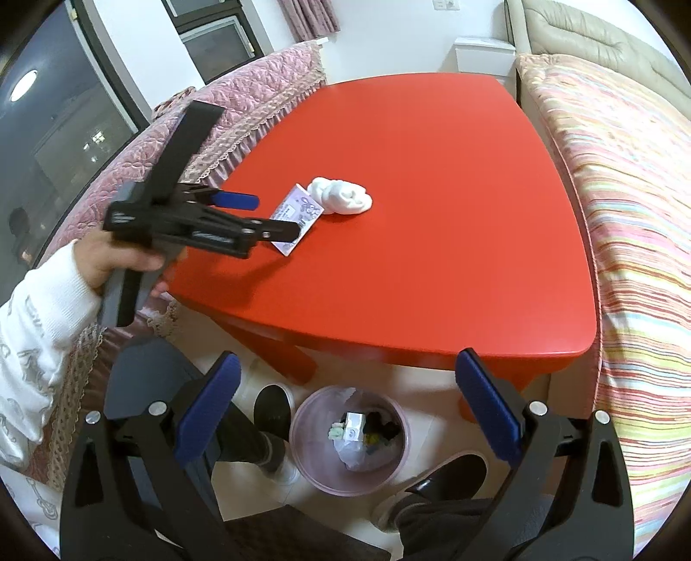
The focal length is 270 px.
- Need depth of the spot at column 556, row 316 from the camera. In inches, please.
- 6.3 inches
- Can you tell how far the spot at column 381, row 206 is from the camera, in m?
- 0.278 meters
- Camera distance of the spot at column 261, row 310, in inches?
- 9.7 inches
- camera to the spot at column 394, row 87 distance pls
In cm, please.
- 51.3 centimeters
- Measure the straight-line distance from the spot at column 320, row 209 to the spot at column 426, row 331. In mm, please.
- 155 millimeters
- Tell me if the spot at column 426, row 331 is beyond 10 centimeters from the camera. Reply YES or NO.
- YES
